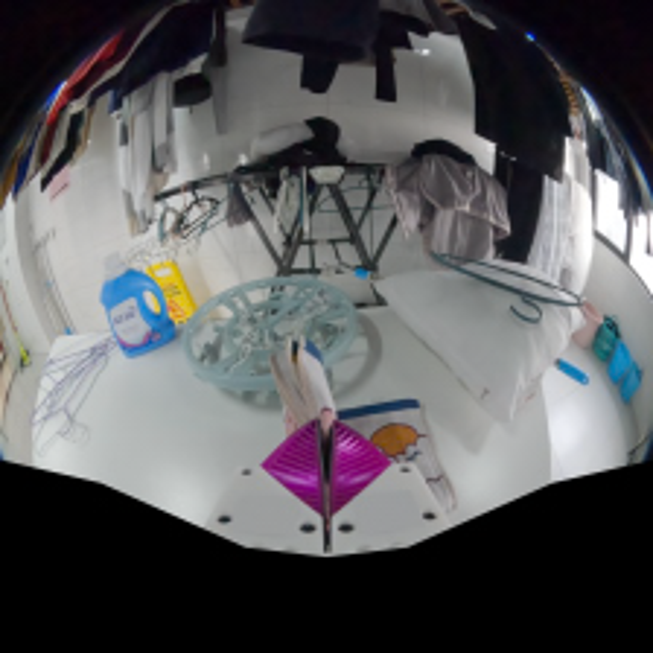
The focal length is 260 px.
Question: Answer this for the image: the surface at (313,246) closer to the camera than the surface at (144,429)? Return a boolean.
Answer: False

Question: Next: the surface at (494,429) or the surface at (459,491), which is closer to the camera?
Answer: Looks like the surface at (459,491).

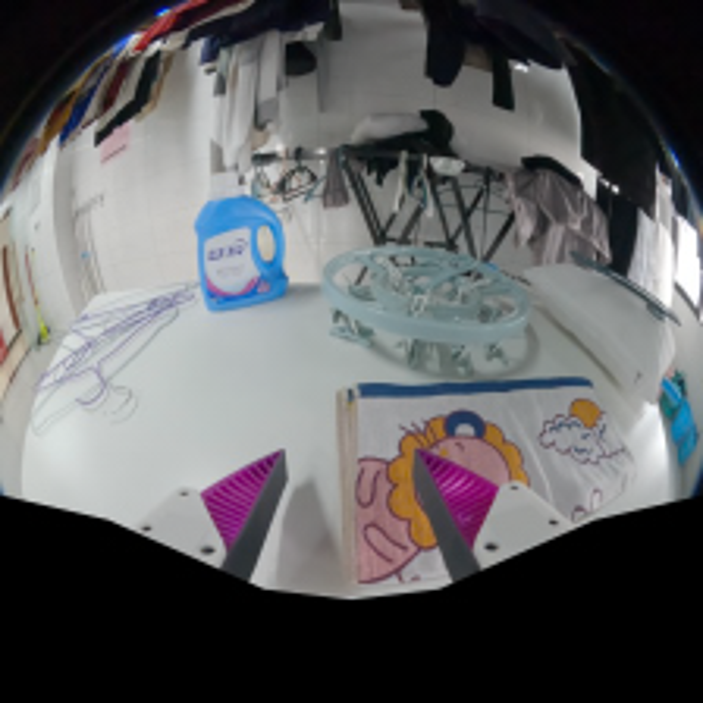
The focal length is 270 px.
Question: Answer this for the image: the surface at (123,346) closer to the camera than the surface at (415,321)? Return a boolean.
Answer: False

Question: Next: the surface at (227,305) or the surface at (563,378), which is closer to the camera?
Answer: Looks like the surface at (563,378).

